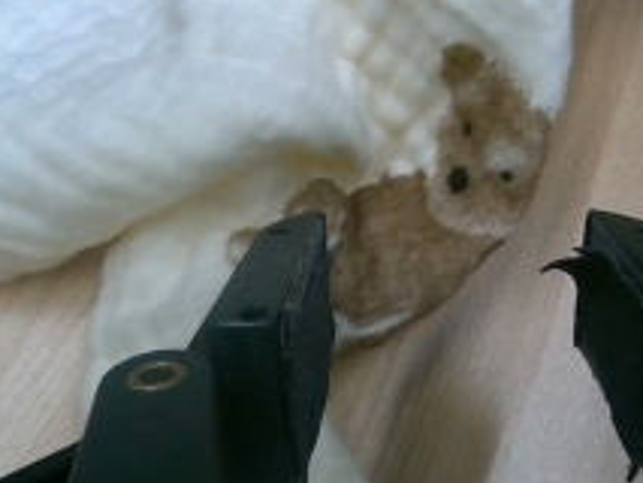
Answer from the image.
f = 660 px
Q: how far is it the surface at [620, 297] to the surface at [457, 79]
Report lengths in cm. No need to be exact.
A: That's roughly 6 centimeters.
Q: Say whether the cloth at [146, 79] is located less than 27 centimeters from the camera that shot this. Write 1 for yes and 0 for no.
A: 1
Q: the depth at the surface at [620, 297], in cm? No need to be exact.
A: Roughly 8 centimeters.
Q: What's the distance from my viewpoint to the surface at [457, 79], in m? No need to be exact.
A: I'd estimate 0.12 meters.
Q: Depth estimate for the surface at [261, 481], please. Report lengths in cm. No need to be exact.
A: Estimated at 8 centimeters.
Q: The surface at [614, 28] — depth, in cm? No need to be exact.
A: About 17 centimeters.
